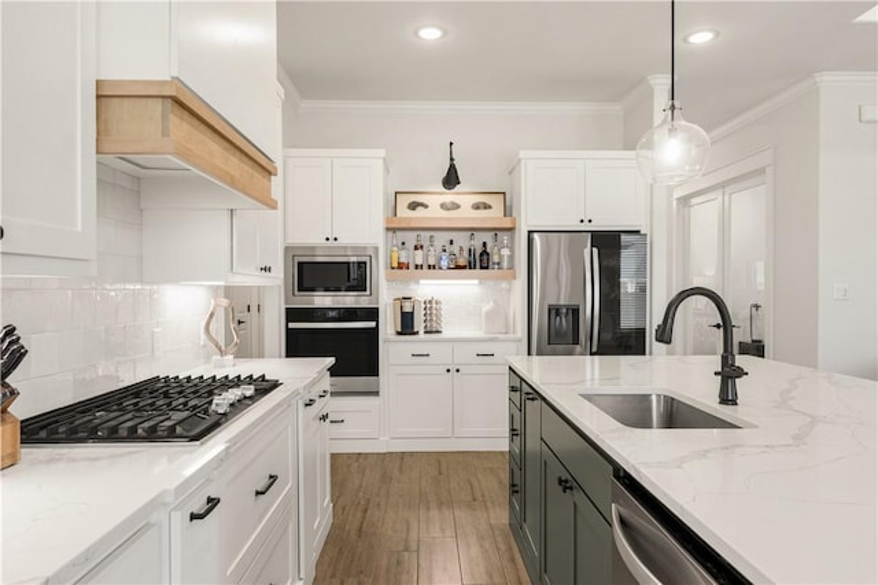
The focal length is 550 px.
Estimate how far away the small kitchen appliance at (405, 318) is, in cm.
446.1
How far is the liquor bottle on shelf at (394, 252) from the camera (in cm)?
460.2
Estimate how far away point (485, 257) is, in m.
4.676
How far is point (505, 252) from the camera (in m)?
4.629
